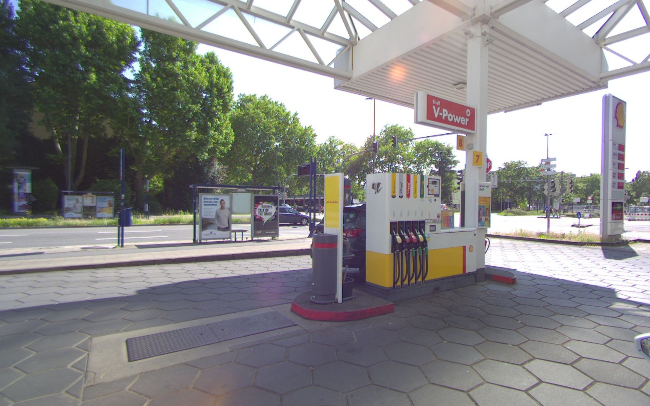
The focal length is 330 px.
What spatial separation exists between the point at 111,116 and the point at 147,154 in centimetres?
522

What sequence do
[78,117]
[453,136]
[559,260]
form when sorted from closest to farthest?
[453,136]
[559,260]
[78,117]

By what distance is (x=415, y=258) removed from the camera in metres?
5.45

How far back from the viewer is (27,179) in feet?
102

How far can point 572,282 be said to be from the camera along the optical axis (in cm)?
650

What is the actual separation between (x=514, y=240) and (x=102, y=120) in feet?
149

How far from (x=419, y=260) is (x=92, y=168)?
45599 millimetres

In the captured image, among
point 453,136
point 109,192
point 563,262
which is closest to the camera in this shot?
point 453,136

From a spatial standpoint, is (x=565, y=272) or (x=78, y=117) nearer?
(x=565, y=272)

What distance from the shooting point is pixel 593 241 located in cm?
1282

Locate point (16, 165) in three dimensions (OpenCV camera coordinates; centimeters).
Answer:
(-2826, -352, 3032)

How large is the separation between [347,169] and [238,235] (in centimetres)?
5893

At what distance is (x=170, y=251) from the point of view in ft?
34.0

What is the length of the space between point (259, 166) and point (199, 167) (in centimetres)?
1975

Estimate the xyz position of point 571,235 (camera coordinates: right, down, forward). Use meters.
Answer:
(10.01, 1.20, 13.69)

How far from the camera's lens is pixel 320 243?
15.1 ft

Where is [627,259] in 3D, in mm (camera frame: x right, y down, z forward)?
(8303, 1430, 9224)

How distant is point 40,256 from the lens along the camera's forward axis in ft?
30.5

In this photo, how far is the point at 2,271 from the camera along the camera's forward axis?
267 inches

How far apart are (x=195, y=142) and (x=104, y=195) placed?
10676mm

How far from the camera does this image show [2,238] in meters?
14.5

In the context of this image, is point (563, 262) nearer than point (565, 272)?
No

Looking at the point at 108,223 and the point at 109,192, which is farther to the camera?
the point at 109,192
